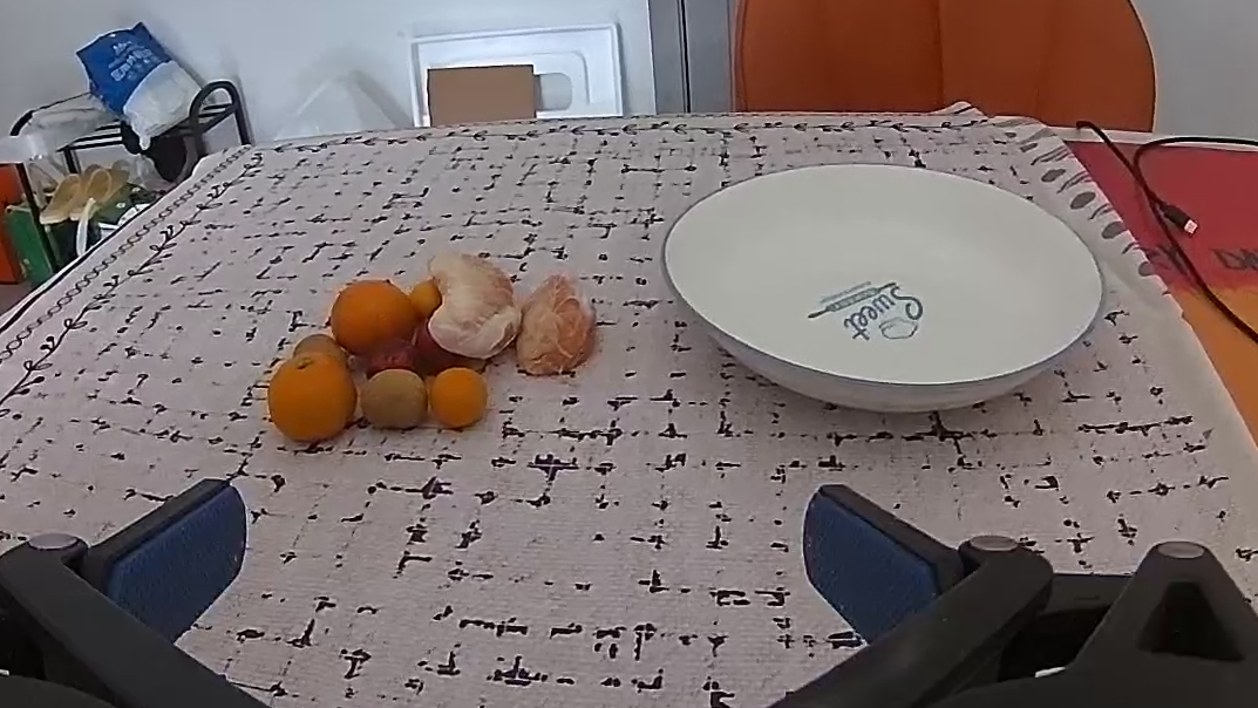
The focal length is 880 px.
- Do you think the small orange located at 308,392 is narrow enough for the gripper fingers if they open to 8.8 centimeters?
- Yep
- Is the small orange located at 308,392 positioned on the right or on the left of the white bowl located at 862,285, as seen in the image?
- Left
- Which way, up or down in the image, would the small orange located at 308,392 have to slide to end up at the white bowl located at 862,285?
- Up
